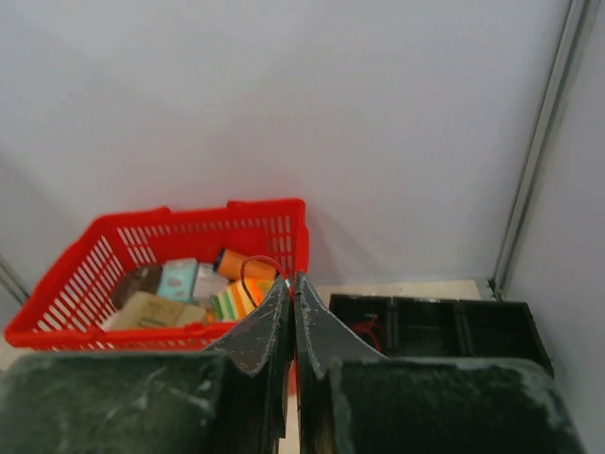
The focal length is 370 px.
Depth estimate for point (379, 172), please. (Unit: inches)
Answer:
approximately 28 inches
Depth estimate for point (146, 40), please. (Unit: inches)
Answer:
approximately 24 inches
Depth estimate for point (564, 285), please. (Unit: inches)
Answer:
approximately 24 inches
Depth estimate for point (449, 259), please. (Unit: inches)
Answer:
approximately 33 inches
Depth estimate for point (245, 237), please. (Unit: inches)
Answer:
approximately 31 inches
